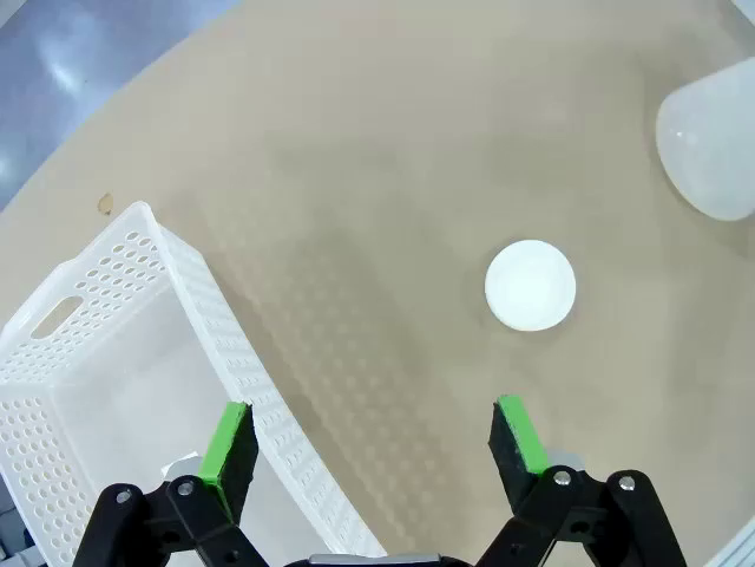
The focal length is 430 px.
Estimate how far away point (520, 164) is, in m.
0.26
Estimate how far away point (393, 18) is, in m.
0.28
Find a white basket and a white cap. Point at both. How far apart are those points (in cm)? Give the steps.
White basket: at (111, 396), depth: about 26.8 cm
White cap: at (531, 284), depth: about 24.2 cm
Gap across the image: about 29.9 cm
Depth gap = 26.8 - 24.2 = 2.6 cm
Distance = sqrt(gap across the image^2 + depth gap^2) = sqrt(29.9^2 + 2.6^2) = 30.0 cm
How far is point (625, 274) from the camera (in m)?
0.24
